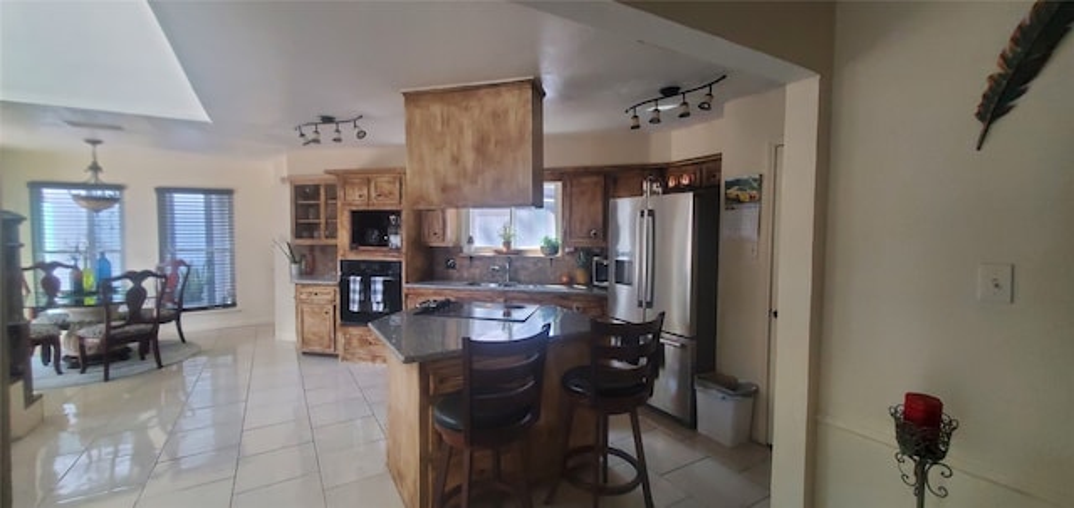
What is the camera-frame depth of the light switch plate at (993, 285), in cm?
143.7
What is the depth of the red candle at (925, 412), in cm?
143.0
